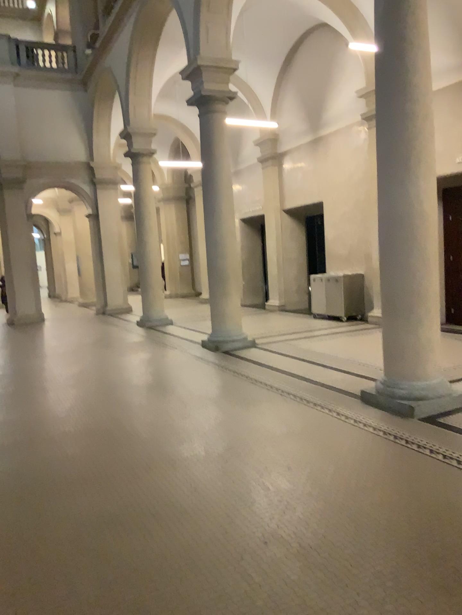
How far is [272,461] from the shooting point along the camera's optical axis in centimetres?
383

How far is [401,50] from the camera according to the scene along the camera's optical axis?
4598 mm

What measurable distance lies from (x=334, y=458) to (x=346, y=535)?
40.8 inches

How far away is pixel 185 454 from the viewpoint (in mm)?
4043

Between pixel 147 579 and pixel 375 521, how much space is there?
1.31 metres

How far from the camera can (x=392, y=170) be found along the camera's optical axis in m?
4.72

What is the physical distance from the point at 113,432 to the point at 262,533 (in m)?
2.14

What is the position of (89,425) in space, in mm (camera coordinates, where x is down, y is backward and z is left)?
(1176, -4828, 1330)

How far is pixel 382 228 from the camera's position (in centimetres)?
483

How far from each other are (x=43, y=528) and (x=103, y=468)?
0.83 metres

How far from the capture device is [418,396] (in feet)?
15.5

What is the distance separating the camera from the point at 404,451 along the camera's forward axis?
387 centimetres

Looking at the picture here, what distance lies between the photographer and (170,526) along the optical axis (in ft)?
9.82

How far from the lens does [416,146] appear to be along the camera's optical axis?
4699mm

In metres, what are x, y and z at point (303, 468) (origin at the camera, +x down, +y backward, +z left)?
(1.21, -3.67, -0.53)

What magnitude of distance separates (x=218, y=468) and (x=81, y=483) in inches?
38.7

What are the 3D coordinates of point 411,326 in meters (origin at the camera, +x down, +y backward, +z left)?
(0.25, -4.84, -1.72)
